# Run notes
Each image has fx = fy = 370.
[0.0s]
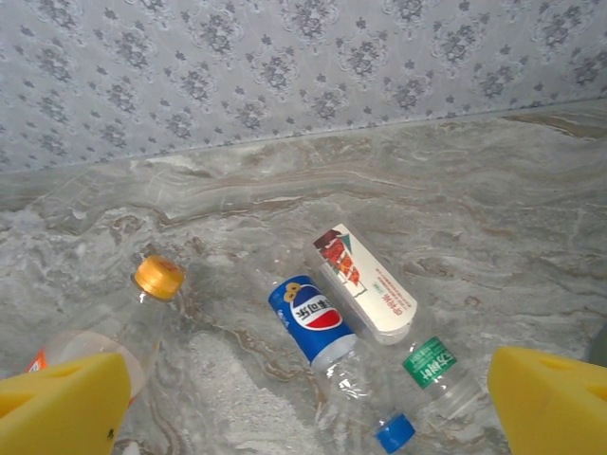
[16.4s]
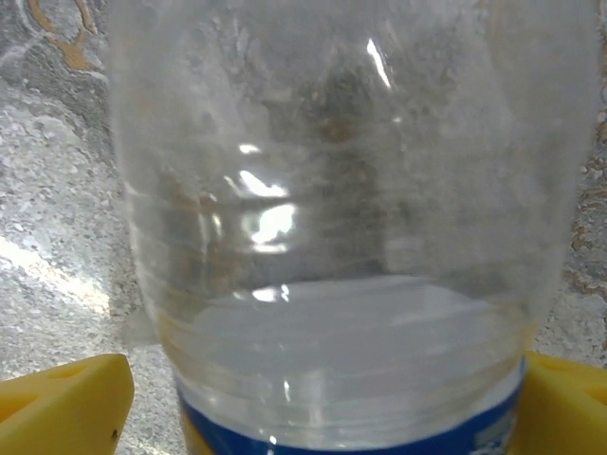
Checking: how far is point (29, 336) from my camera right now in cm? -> Roughly 10.2 cm.
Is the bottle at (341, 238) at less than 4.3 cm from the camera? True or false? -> False.
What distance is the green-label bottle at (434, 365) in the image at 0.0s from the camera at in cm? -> Roughly 31.1 cm.
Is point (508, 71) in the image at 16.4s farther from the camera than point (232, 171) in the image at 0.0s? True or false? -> False.
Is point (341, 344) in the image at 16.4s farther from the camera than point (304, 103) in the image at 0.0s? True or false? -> False.
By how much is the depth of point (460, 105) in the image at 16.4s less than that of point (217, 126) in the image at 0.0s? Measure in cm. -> 48.6 cm.
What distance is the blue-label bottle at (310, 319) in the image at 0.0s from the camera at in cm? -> Roughly 33.9 cm.
